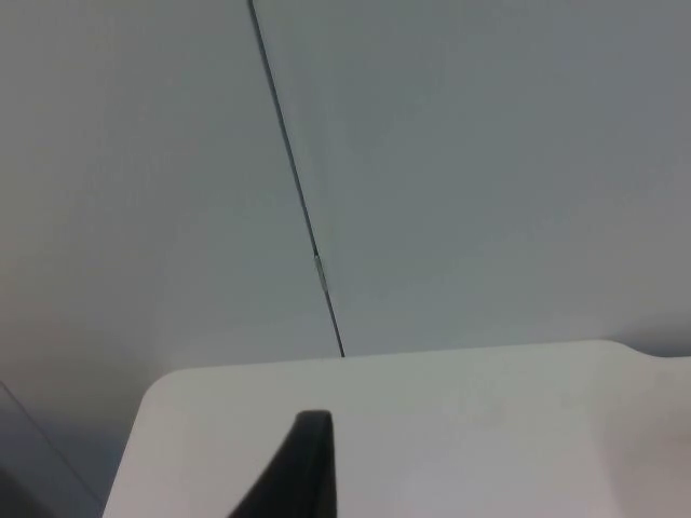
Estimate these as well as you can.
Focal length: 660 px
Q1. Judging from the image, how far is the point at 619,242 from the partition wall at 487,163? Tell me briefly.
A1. Close to 5.8 inches.

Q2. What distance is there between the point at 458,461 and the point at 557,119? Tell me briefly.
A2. My estimate is 12.1 inches.

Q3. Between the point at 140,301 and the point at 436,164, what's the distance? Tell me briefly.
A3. About 12.7 inches.

